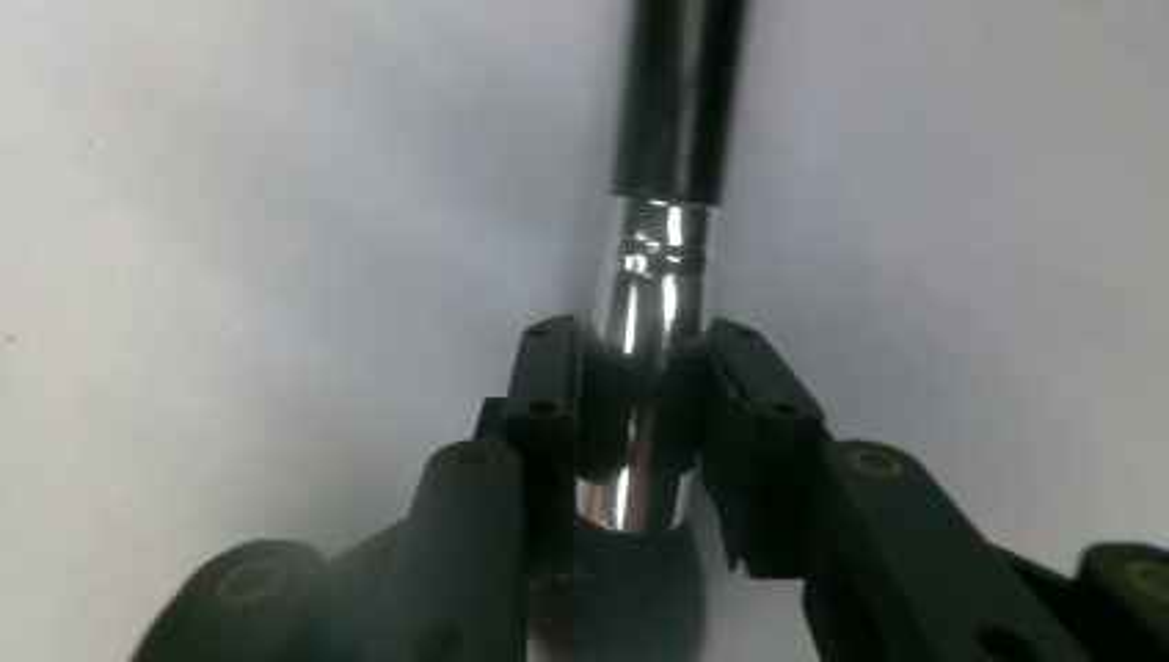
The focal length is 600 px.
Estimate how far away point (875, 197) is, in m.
0.10
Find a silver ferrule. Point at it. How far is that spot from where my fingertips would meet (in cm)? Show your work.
Where the fingertips would meet: pixel (630, 364), depth ≈ 11.2 cm
Silver ferrule: pixel (652, 310), depth ≈ 7.5 cm
Ahead = object depth - fingertip depth = 7.5 - 11.2 = -3.7 cm
Right of the fingertips ≈ 0.0 cm
Down from the fingertips ≈ -0.9 cm
Total distance = √(ahead² + right² + down²) = √((-3.7)² + 0.0² + (-0.9)²) = 3.8 cm
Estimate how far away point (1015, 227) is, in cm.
10.0
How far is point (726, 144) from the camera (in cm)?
7.2
